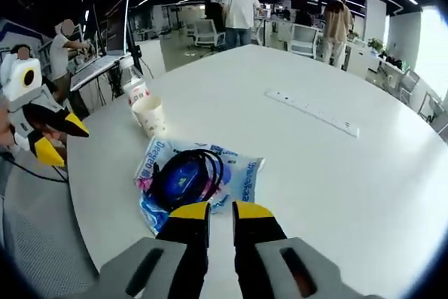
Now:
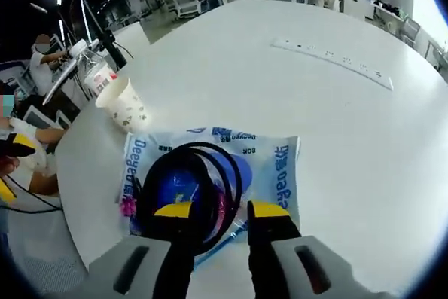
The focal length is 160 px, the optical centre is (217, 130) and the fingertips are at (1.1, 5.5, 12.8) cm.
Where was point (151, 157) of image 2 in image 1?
[166, 155]
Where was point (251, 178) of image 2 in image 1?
[229, 178]
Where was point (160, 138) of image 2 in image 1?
[175, 145]
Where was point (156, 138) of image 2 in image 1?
[172, 143]
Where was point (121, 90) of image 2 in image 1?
[152, 104]
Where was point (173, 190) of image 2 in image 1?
[179, 176]
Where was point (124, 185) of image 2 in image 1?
[142, 170]
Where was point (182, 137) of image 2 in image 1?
[190, 146]
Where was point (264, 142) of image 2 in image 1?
[242, 158]
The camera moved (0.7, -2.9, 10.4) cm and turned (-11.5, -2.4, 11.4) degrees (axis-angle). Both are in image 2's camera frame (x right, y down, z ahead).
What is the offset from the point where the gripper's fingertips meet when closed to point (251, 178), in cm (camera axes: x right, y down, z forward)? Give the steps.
Same point in image 1: (229, 178)
Lens distortion: small
Without the rotation = (229, 178) rotated by (11.5, 2.4, -11.4) degrees = (241, 141)
Shift in y = 141 − 178 = -37 px
Pixels from centre = 141 − 130 = 11 px
Depth = (focal length × move down − pixels from centre × move ahead) ÷ shift = (160 × (-2.9) − 11 × 10.4) ÷ (-37) = (-464 − 114.4) ÷ (-37) = -578.4 ÷ (-37) = 15.6 cm
Right of the camera ≈ 3.5 cm
Down from the camera ≈ 4.8 cm
Offset = (right, down, depth) − fingertips = (3.5, 4.8, 15.6) − (1.1, 5.5, 12.8) = (2.4, -0.7, 2.8) cm
Between the fingers? no
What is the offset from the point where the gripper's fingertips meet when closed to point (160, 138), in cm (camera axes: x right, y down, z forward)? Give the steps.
Same point in image 1: (175, 145)
Lens distortion: too large to triangulate
Depth by eye ≈ 19.8 cm
Right of the camera ≈ -7.4 cm
Down from the camera ≈ 1.1 cm
Offset = (right, down, depth) − fingertips = (-7.4, 1.1, 19.8) − (1.1, 5.5, 12.8) = (-8.5, -4.4, 7.0) cm
Between the fingers? no
